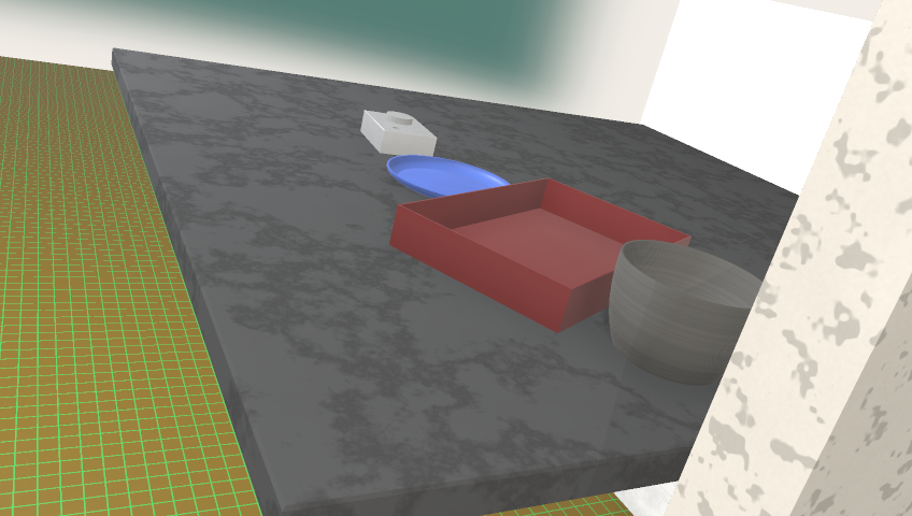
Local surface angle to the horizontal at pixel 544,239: 0°
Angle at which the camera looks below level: 21°
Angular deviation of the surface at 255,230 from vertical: 90°
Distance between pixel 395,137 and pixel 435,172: 83 mm
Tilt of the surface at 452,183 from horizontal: 0°
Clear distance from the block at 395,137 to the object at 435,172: 39 mm
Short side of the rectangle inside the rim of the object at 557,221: 189 mm
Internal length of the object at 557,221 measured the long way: 286 mm
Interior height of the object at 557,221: 40 mm
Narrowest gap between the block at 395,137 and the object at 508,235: 188 mm
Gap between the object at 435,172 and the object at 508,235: 12 mm
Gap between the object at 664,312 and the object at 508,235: 13 mm
